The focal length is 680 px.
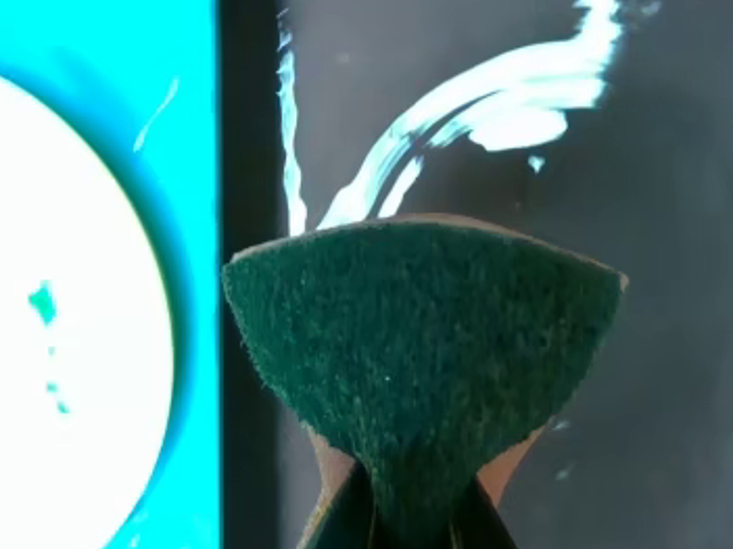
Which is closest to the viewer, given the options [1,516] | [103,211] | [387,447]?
[387,447]

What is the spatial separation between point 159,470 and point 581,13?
0.204 m

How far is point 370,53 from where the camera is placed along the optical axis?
8.23 inches

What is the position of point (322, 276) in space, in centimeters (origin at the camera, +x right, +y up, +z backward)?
(-0.5, 0.0, -8.7)

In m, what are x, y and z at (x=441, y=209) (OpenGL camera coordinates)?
(0.024, 0.021, -0.213)

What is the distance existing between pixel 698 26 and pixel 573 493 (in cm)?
15.1

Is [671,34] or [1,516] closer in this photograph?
[671,34]

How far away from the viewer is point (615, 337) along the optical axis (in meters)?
0.210

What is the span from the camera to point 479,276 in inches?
3.33

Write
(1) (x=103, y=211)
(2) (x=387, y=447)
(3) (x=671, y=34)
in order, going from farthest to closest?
(1) (x=103, y=211), (3) (x=671, y=34), (2) (x=387, y=447)

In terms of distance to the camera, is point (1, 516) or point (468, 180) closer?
point (468, 180)

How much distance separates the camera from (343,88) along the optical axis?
0.695 ft

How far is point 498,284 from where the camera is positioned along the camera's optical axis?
85 mm

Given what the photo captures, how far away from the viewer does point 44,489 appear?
0.246 m

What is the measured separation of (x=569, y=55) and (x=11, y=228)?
0.190 metres

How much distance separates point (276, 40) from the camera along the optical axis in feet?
0.688

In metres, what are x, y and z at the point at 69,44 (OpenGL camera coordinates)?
(-0.096, 0.075, -0.224)

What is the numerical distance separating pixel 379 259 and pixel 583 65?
0.474ft

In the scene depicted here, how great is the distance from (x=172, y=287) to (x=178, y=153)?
0.145 feet

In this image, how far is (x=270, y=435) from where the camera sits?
225 mm

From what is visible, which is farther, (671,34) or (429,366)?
(671,34)

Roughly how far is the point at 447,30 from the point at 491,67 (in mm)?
18

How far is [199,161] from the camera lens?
22.3 cm
